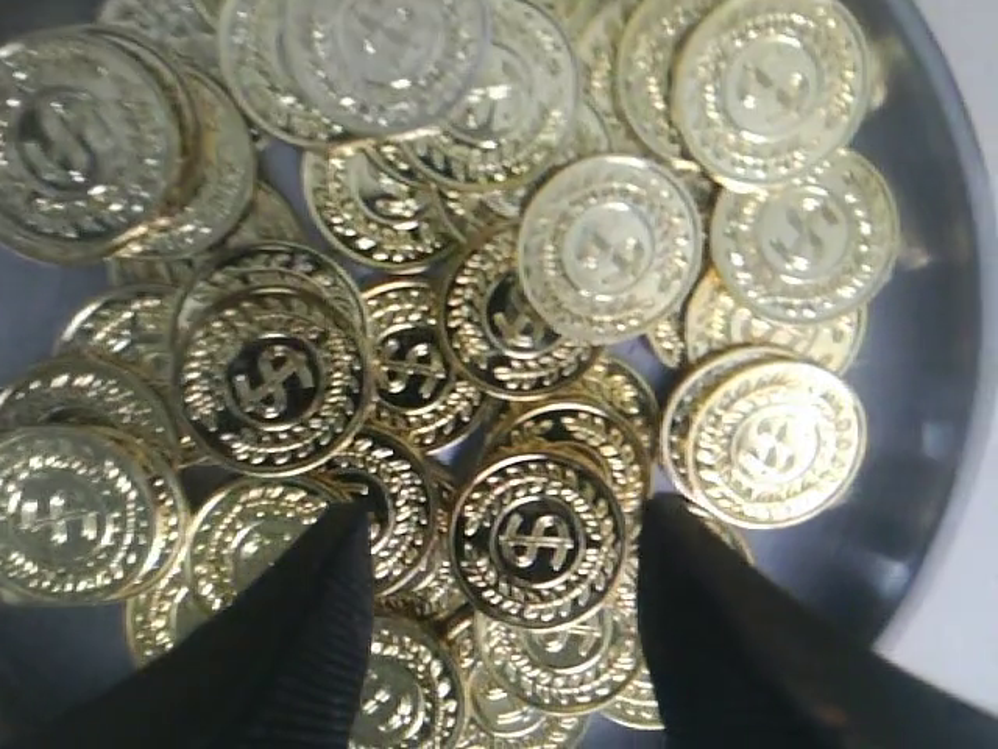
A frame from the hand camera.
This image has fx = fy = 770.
Question: With a tolerance of 0.039 m, is the gripper pointed at the gold coin near 777,436?
[1] Yes
[2] No
Answer: [2] No

Question: would 0.07 m of forward travel leave the gripper short of the gold coin near 777,436
[1] Yes
[2] No
Answer: [2] No

